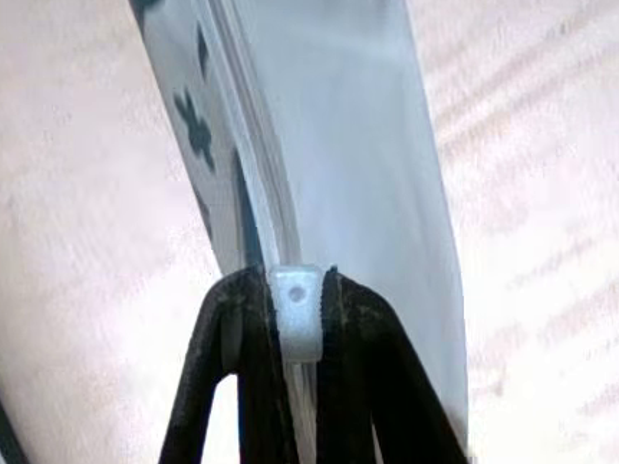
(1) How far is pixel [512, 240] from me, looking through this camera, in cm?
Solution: 23.3 centimetres.
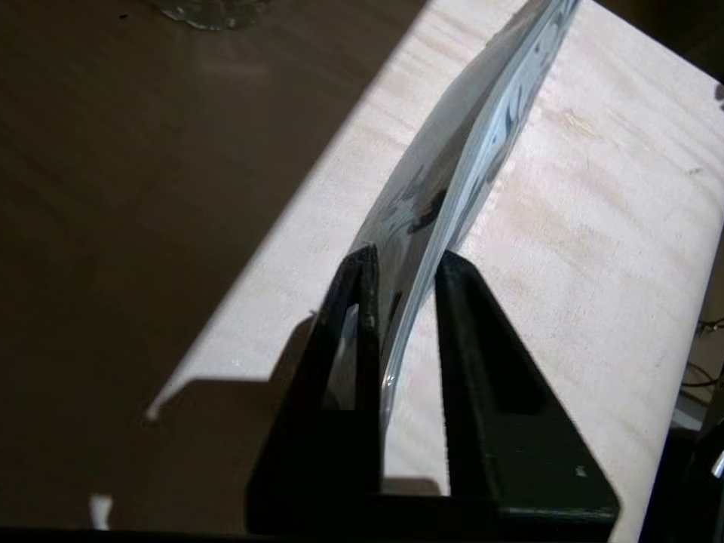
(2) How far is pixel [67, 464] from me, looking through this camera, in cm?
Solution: 15.9 centimetres.
